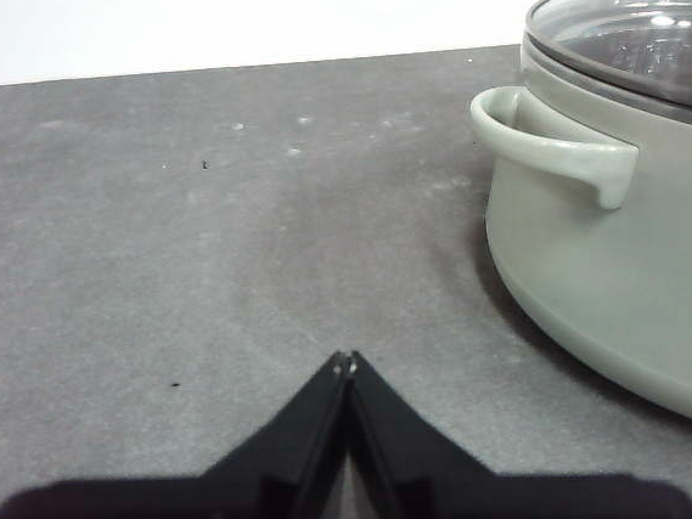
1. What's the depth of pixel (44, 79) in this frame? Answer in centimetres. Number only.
67.9
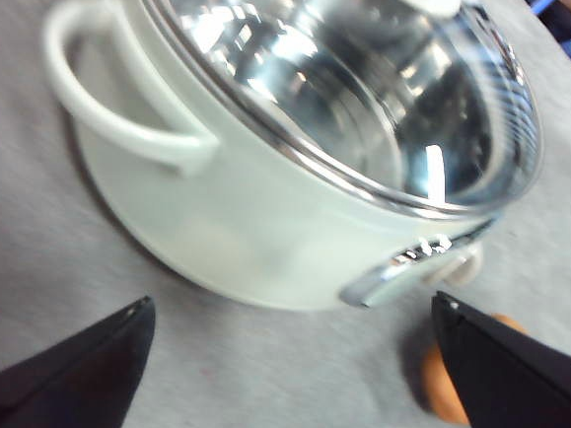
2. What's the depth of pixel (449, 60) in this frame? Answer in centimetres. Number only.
30.5
